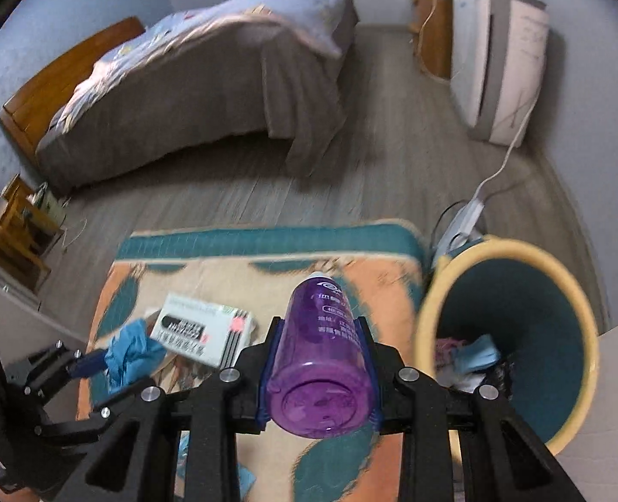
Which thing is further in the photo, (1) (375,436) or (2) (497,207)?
(2) (497,207)

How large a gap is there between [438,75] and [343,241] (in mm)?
1376

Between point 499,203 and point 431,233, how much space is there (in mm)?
256

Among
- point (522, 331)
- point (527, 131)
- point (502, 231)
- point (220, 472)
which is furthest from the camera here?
point (527, 131)

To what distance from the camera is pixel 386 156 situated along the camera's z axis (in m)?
0.762

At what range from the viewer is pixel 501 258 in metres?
0.250

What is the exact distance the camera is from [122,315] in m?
0.348

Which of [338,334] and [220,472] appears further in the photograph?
[338,334]

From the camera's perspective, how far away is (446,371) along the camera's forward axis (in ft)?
1.116

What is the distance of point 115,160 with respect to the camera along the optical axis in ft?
3.076

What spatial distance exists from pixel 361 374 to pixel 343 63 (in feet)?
5.742

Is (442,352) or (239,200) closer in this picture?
(442,352)

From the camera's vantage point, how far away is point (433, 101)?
0.935 metres

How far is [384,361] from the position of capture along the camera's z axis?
0.083m

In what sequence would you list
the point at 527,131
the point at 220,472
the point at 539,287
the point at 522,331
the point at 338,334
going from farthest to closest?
the point at 527,131 > the point at 522,331 > the point at 539,287 > the point at 338,334 > the point at 220,472

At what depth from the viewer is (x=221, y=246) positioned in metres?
0.364

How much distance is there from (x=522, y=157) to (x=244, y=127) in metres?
0.942

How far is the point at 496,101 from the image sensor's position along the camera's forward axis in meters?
0.598

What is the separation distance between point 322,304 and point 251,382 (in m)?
0.043

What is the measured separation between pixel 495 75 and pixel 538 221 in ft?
1.535

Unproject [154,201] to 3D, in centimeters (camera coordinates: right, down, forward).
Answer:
(-59.6, -19.4, 88.8)

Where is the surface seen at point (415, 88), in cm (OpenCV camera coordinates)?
(49.9, -78.8, 102.4)

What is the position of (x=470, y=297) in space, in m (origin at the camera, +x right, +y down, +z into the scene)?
(0.215, 0.061, 0.304)
